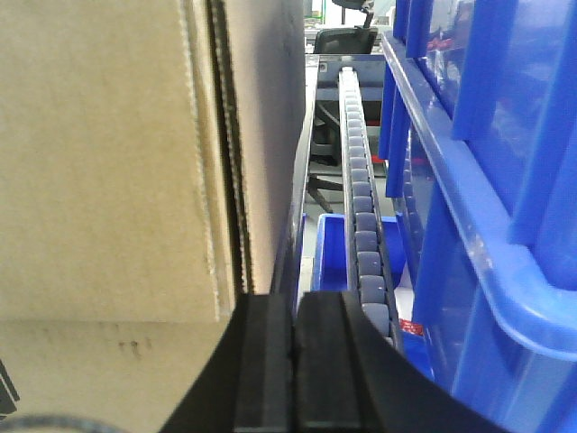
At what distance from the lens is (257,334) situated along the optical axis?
9.2cm

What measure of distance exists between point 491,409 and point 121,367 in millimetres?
177

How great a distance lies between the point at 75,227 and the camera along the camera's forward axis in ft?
0.549

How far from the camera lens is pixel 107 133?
15.4cm

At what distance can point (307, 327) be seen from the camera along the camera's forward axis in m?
0.096

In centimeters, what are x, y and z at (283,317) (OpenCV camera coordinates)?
(-0.1, 2.5, 9.7)

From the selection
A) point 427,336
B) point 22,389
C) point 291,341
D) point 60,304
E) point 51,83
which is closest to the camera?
point 291,341

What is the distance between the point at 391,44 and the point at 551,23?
1.066 feet

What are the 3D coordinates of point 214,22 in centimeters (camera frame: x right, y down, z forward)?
(-2.5, -6.1, 15.3)

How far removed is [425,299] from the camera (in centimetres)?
32.3

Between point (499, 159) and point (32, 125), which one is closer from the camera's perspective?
point (32, 125)

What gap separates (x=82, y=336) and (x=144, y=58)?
5.32 inches

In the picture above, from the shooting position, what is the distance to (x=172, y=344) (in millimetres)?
210

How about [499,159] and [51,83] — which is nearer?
[51,83]

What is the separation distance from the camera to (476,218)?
19.4 cm

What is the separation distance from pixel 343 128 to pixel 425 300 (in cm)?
45.0

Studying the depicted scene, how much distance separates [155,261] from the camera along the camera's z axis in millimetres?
171

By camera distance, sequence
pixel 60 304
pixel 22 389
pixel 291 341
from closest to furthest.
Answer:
1. pixel 291 341
2. pixel 60 304
3. pixel 22 389

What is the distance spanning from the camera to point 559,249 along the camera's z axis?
158mm

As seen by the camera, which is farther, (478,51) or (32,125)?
(478,51)

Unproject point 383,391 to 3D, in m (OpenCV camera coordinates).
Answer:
(0.015, 0.030, 0.071)

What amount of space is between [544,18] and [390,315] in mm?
270

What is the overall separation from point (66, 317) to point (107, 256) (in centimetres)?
3.9
